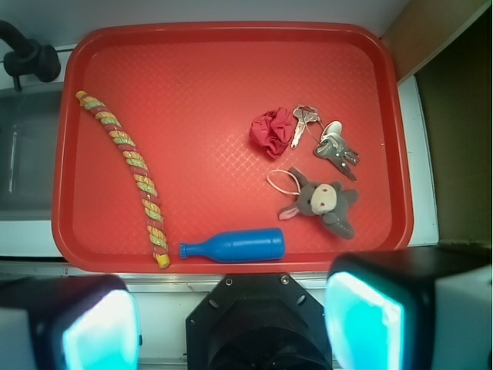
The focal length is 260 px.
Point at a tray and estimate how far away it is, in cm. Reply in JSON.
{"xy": [232, 28], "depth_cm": 30.1}
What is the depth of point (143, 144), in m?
0.292
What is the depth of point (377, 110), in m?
0.301
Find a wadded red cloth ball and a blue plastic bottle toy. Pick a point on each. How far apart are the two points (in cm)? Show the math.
Wadded red cloth ball: pixel (273, 131), depth ≈ 25.4 cm
Blue plastic bottle toy: pixel (235, 244), depth ≈ 25.5 cm
Difference across the image ≈ 12.0 cm
Depth difference = 25.5 - 25.4 = 0.1 cm
Total distance = √(difference across the image² + depth difference²) = √(12.0² + 0.1²) = 12.0 cm
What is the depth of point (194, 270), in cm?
26.3
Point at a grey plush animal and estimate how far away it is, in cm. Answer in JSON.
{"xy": [323, 203], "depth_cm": 26.6}
